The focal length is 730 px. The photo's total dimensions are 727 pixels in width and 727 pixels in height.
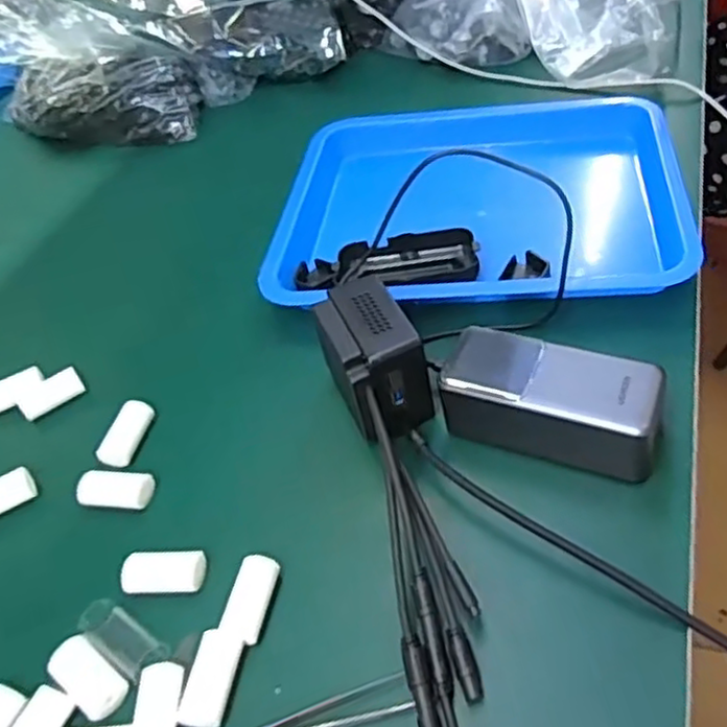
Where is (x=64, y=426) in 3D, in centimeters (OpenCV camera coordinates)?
(-20.8, 4.0, 56.6)

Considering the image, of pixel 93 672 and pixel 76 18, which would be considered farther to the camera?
pixel 76 18

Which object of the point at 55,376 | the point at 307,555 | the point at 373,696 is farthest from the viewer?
the point at 55,376

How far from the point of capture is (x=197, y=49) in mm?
835

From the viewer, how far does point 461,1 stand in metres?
0.810

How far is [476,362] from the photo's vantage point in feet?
1.475

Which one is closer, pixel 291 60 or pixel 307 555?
pixel 307 555

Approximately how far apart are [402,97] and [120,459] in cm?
46.6

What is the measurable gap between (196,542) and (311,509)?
6.9 cm

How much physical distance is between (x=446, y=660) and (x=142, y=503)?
0.218 m

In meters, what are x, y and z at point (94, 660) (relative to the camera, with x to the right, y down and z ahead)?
(-0.134, 0.150, 0.425)

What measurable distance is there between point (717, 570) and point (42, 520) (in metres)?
0.978

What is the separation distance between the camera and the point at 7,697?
41.8cm

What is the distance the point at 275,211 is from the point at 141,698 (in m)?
0.381

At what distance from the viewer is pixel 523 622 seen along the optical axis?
39.6 centimetres

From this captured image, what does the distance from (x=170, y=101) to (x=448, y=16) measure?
33.1cm

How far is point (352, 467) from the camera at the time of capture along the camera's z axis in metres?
0.474

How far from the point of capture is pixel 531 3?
2.392 ft

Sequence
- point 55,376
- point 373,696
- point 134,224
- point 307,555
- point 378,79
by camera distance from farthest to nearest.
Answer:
point 378,79
point 134,224
point 55,376
point 307,555
point 373,696

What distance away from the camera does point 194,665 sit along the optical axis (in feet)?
1.341

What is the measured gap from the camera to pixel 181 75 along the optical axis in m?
0.831

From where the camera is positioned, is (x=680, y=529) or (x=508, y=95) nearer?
(x=680, y=529)

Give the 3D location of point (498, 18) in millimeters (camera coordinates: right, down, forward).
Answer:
(152, -389, 770)
